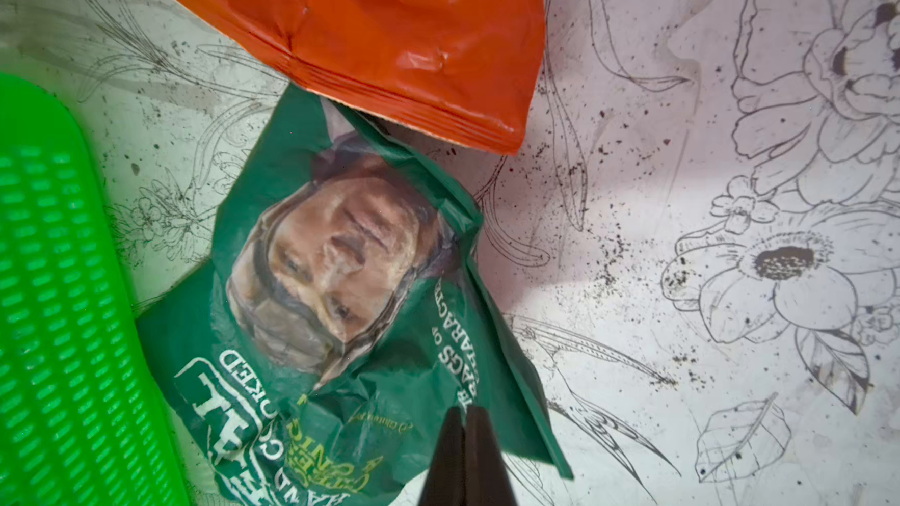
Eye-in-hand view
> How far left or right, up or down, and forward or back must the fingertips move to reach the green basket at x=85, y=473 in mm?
202 mm to the left, 98 mm down and 44 mm forward.
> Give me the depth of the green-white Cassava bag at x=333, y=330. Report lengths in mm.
Close to 150 mm.
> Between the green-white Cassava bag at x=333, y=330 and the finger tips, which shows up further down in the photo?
In the photo, the finger tips appear further down.
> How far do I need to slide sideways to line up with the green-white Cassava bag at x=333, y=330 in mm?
60 mm to the left, roughly.
